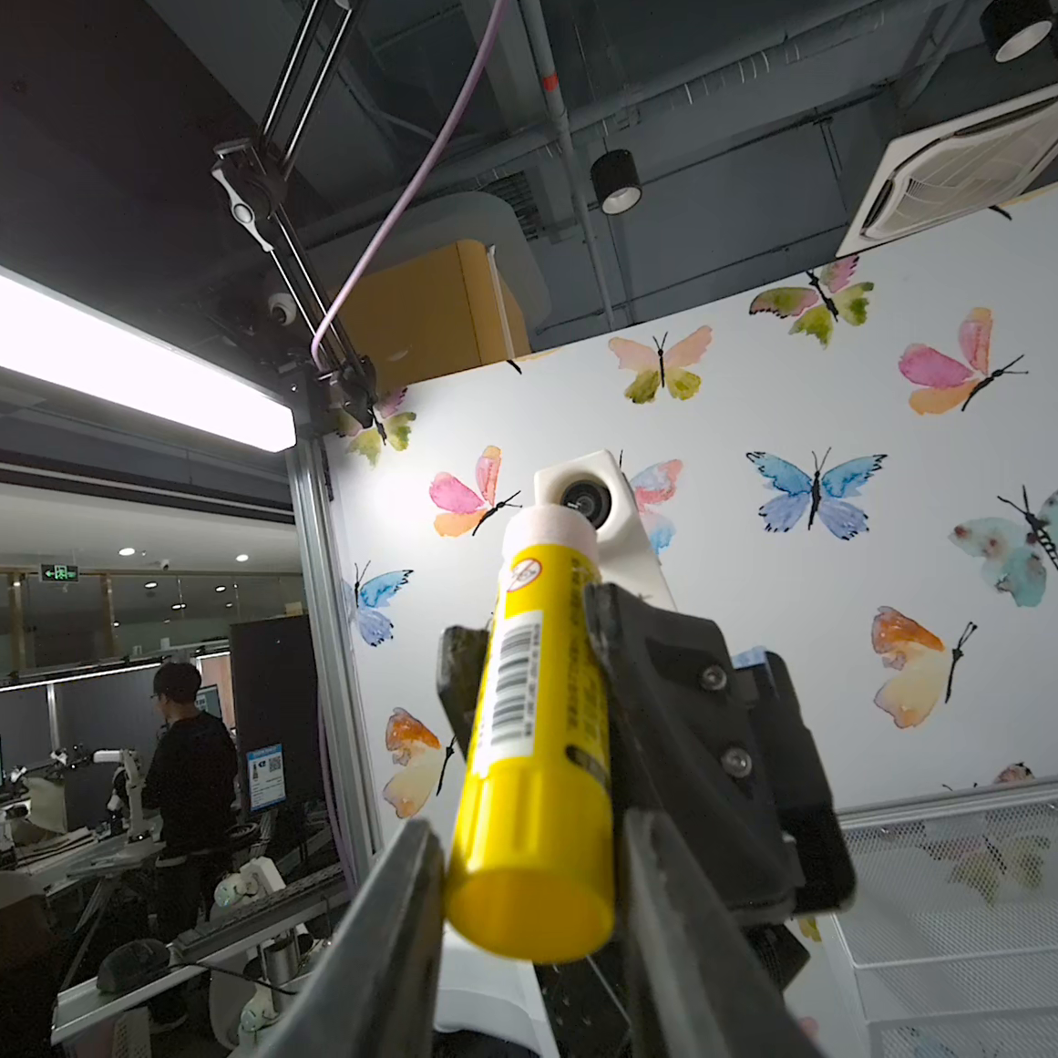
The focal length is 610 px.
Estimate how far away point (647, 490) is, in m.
0.709
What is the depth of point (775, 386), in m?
0.687
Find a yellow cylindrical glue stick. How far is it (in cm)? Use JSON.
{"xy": [534, 850], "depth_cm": 8.1}
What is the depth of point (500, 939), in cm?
8.5
